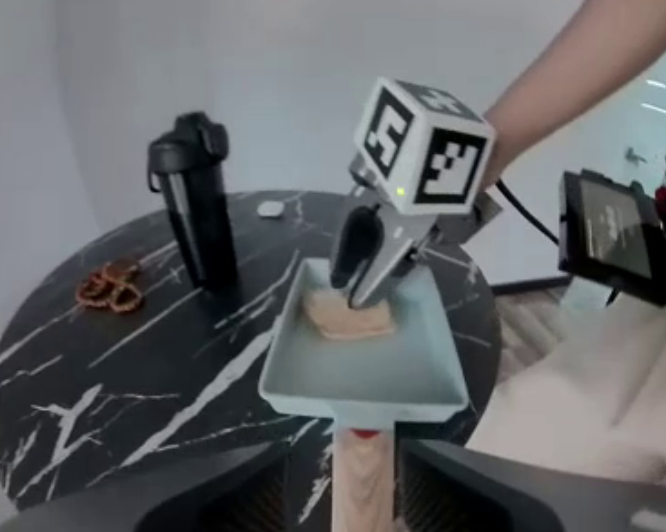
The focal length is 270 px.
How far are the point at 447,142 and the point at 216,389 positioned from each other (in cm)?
26.6

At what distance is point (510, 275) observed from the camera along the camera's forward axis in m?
1.41

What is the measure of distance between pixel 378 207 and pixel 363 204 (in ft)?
0.06

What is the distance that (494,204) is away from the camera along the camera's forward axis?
25.1 centimetres

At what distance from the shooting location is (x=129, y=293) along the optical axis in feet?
1.14

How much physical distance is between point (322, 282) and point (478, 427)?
0.770 feet

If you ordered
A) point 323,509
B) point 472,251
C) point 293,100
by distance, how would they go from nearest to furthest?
point 323,509
point 293,100
point 472,251

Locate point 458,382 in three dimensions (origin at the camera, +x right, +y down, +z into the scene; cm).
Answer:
(10.0, 9.1, 19.1)

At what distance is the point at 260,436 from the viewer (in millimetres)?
188

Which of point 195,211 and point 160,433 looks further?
point 195,211

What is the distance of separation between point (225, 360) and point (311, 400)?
12.0 centimetres

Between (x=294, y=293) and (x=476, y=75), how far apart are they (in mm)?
1085

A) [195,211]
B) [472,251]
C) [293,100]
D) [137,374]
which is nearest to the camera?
[137,374]

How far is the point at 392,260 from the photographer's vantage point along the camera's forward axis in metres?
0.22

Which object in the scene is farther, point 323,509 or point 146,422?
point 146,422

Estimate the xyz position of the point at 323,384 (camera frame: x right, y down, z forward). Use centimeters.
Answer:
(-0.9, 10.4, 22.8)

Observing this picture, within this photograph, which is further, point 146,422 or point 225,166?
point 225,166

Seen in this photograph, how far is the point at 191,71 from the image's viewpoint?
2.353 ft

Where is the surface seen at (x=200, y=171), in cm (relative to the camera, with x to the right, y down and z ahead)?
(-14.5, -10.6, 28.7)

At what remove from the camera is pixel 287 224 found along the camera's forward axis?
0.55 m

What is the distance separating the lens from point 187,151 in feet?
0.88

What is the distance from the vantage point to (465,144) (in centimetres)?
16.1

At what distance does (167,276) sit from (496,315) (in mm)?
470
